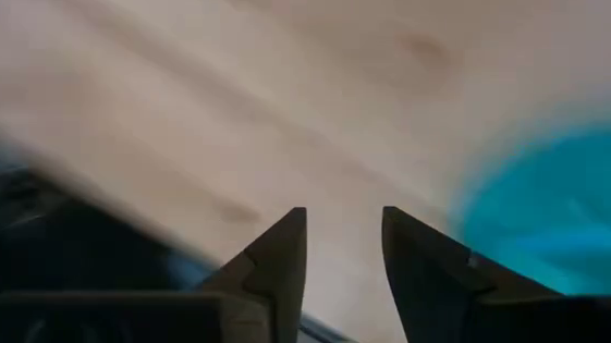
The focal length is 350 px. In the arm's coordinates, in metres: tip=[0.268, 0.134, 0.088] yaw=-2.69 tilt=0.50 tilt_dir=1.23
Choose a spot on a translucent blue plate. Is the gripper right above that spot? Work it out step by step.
Translucent blue plate: pixel (569, 201)
Going straight down, the gripper lands at: (400, 80)
Offset right in the picture ~ 0.099 m
Offset up in the picture ~ -0.052 m
Picture right, in the arm's axes = (cos(yaw), sin(yaw)) = (cos(-2.69), sin(-2.69)) = (-0.900, -0.436)
Picture up, in the arm's axes = (-sin(yaw), cos(yaw)) = (0.436, -0.900)
Move = offset right * picture right + offset up * picture up = 0.099 * (-0.900, -0.436) + (-0.052) * (0.436, -0.900) = (-0.112, 0.004) m
Goal = tip + move = (0.268, 0.134) + (-0.112, 0.004) = (0.156, 0.138) m
Length of the move = sqrt((-0.112)**2 + 0.004**2) = 0.112 m
Lined up (within 0.02 m)? 0.112 >= 0.02, so no
